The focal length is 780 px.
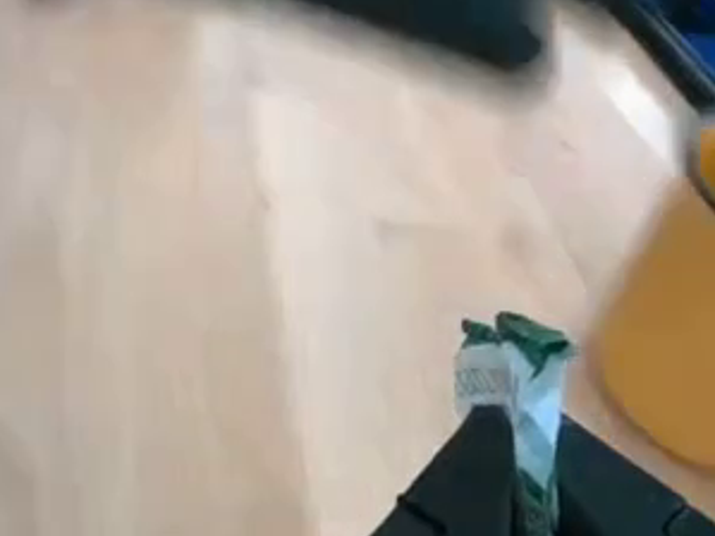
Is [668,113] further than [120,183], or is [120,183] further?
[668,113]

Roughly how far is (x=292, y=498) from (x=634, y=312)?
140 millimetres

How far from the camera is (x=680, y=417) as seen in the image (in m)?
0.266

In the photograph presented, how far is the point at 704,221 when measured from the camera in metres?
0.238

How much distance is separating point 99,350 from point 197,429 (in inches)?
1.72

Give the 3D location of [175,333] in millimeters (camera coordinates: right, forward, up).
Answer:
(-61, 270, -23)

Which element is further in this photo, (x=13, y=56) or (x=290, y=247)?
(x=13, y=56)

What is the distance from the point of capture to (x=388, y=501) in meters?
0.237

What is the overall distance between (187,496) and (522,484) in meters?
0.162

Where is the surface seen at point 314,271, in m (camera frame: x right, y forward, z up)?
(-0.016, 0.308, -0.002)

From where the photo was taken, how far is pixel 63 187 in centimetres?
31.2

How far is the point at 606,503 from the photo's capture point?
0.072 m

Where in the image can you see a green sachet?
(508,379)

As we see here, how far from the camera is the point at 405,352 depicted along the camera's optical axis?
28.6cm

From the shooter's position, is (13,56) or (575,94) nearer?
(13,56)

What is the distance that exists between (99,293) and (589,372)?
7.30 inches

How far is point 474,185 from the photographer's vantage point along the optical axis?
1.249ft

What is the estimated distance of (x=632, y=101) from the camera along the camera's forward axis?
0.498 meters
